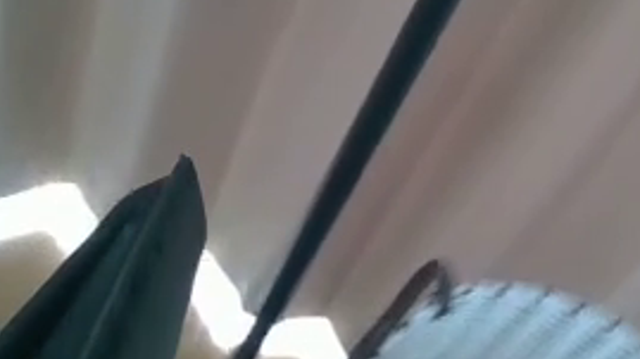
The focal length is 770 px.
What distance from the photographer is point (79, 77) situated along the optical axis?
99.0cm

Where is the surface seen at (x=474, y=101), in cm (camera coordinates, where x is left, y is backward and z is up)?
(-18.0, -88.5, 9.0)

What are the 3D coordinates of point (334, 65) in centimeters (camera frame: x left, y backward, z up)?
(-1.9, -88.2, 12.7)

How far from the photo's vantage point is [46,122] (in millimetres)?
1057

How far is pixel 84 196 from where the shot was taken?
1.117 metres

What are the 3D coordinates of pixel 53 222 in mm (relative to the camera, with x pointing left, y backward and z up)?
(347, -1077, -59)

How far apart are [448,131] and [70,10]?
45.1 centimetres

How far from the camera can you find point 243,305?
108.4 centimetres

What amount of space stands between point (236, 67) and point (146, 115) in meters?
0.159

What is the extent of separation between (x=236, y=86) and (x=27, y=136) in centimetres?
31.8

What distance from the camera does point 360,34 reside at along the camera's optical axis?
0.845 m

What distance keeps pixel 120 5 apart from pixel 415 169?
1.273ft

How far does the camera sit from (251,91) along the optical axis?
0.932 m

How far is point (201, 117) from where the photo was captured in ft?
3.219

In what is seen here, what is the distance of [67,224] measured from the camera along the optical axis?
1.082m

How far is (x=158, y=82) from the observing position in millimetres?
969
